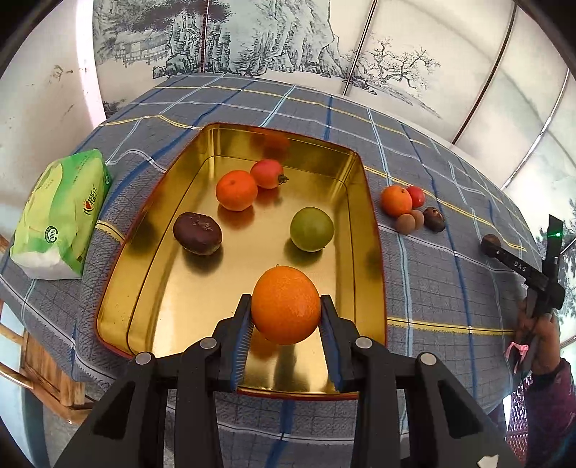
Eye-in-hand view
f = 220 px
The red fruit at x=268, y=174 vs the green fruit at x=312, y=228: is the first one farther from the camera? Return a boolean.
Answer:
true
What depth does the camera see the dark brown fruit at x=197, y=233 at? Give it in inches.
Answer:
Looks like 6 inches.
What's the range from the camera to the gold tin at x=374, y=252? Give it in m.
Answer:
I'd say 0.16 metres.
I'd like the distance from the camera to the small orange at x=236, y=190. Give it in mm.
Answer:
It's 189 millimetres away.
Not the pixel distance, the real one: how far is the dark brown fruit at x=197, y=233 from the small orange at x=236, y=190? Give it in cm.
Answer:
I'd say 6 centimetres.
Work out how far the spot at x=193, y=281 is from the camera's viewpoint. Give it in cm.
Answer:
Around 16 centimetres.
